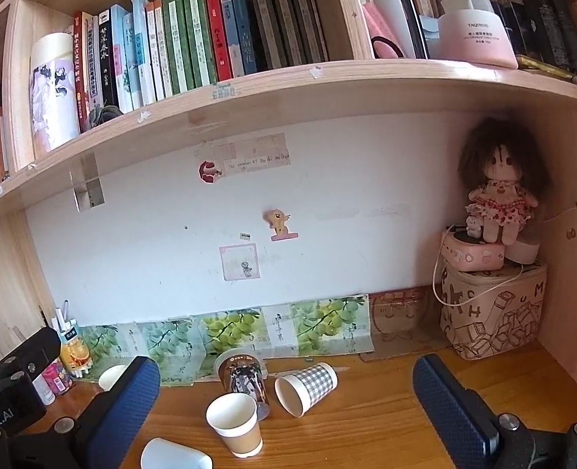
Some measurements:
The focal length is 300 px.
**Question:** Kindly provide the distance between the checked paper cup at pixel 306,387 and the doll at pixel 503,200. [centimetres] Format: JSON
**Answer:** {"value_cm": 45}

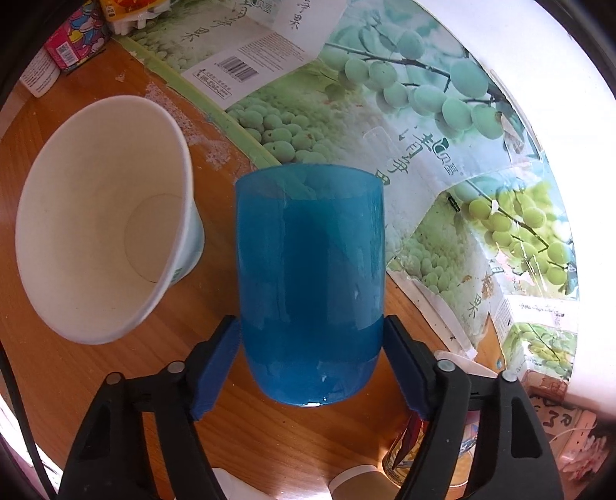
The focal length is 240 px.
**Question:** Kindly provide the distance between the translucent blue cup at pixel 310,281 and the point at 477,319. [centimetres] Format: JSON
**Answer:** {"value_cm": 21}

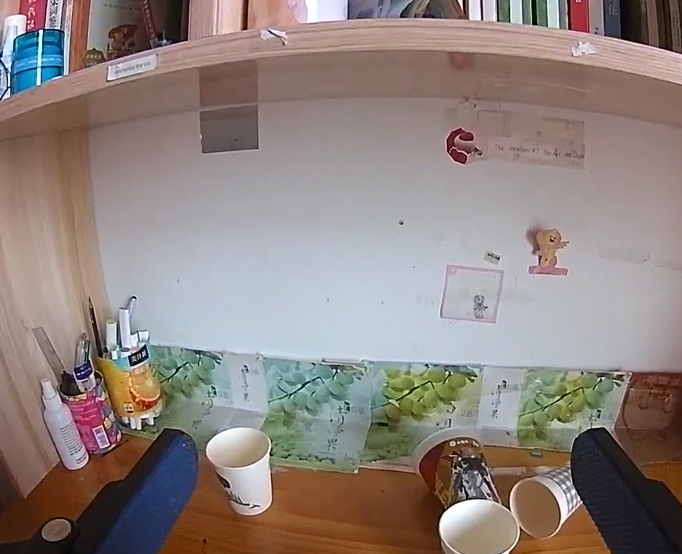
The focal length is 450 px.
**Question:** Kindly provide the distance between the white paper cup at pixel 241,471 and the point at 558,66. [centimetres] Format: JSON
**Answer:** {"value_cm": 44}

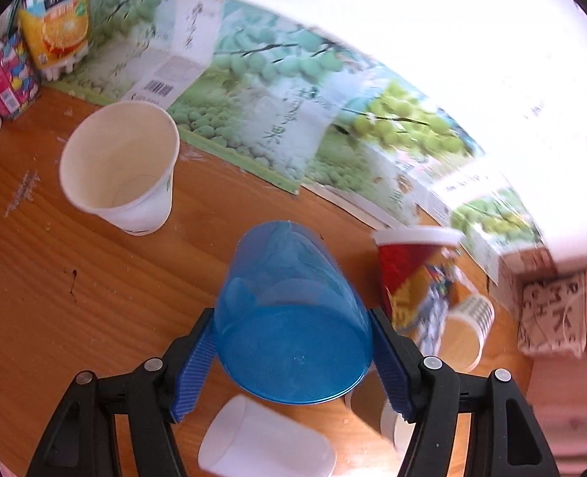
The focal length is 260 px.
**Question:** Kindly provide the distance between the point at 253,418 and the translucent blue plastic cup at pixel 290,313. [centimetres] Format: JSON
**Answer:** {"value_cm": 10}

